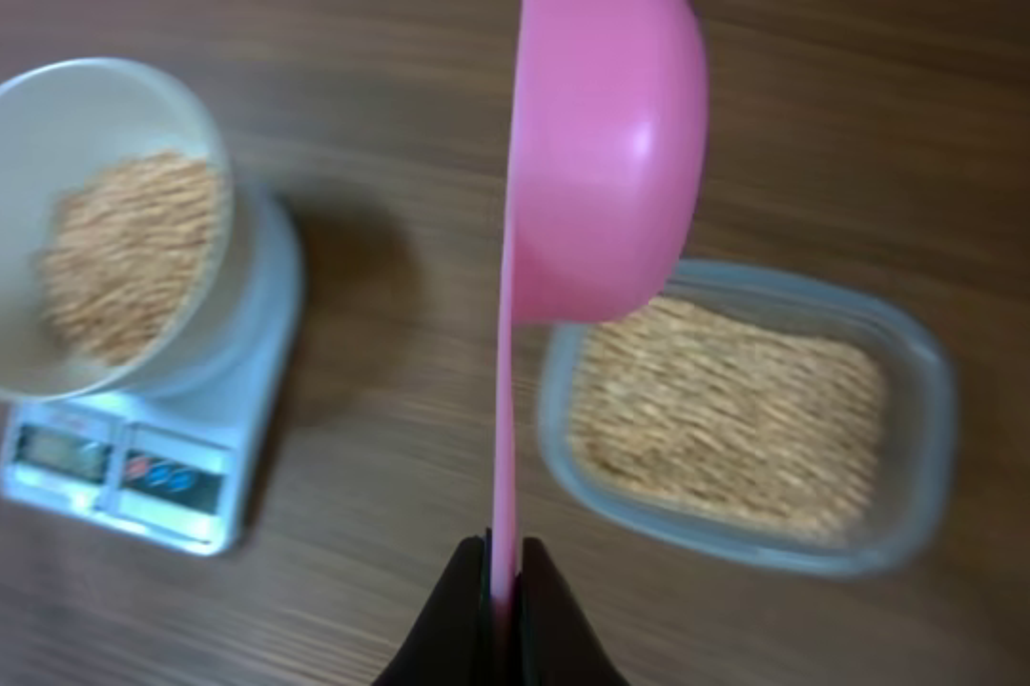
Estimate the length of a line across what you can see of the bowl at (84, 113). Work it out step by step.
Actual span ≈ 16.2 cm
Edge pixels: (42, 69), (94, 389)
Span in the image = √((94 - 42)² + (389 - 69)²) = 324 px
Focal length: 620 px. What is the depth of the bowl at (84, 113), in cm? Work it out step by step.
Distance from the camera = focal length × actual span / span in the image = 620 × 16.2 / 324 = 31.0 cm
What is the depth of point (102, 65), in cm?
29.7
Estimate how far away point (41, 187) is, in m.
0.342
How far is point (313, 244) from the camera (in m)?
0.382
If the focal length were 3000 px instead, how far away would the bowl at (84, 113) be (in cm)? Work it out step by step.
Distance from the camera = focal length × actual span / span in the image = 3000 × 16.2 / 324 = 150.0 cm
